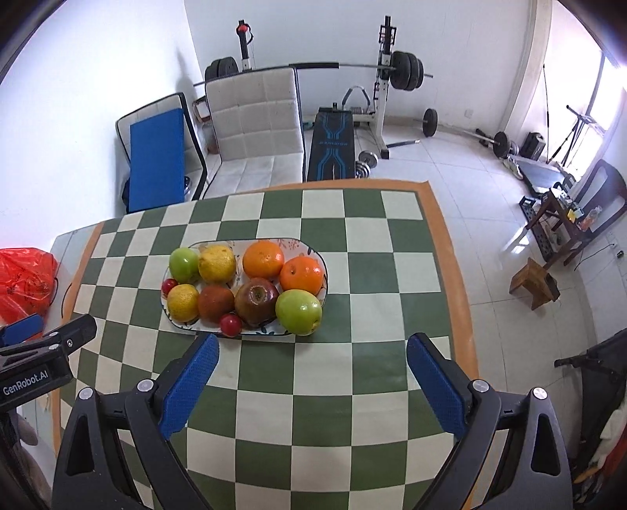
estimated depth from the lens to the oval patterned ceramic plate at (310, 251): 0.38 m.
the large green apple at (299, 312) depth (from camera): 0.28 m.
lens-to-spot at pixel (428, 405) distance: 0.28 m.
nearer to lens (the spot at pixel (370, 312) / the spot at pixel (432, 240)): The spot at pixel (370, 312).
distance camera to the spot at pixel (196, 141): 0.94 m.
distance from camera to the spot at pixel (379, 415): 0.28 m.
